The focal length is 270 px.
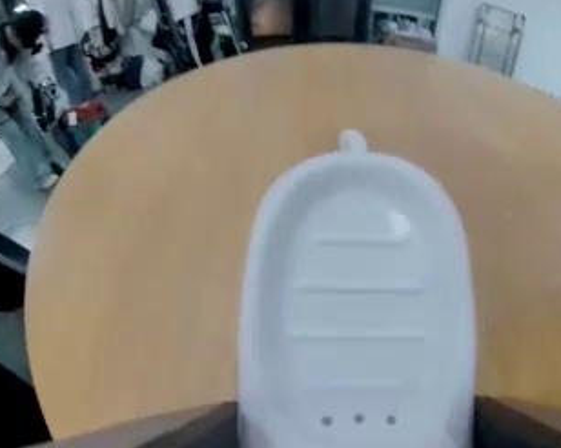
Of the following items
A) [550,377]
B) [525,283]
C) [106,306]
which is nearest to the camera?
[550,377]

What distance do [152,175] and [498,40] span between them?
2941 mm

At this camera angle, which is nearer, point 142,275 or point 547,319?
point 547,319

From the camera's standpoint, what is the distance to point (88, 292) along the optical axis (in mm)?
223

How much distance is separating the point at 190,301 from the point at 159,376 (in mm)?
55

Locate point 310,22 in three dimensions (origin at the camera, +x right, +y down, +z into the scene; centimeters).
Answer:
(24.0, -230.9, 287.5)

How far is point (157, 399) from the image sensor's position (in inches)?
5.82

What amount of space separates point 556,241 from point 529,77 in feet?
9.714

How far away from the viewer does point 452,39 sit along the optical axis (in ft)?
6.659

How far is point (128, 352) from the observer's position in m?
0.174

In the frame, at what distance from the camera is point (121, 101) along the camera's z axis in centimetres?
263.8

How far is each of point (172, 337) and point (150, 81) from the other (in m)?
3.362

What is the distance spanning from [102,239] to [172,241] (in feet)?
0.290

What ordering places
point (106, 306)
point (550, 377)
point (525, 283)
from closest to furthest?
point (550, 377)
point (525, 283)
point (106, 306)

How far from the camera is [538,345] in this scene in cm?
11.4

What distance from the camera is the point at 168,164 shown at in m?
0.332

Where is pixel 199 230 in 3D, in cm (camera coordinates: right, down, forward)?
(-7.0, 0.5, 24.1)

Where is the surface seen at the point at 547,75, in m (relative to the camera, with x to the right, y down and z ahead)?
(2.336, -1.540, 1.709)

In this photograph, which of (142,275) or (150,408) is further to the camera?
(142,275)

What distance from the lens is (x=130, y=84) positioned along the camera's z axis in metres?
2.879

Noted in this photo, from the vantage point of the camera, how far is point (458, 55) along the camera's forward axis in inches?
81.77

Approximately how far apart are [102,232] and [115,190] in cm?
6.8
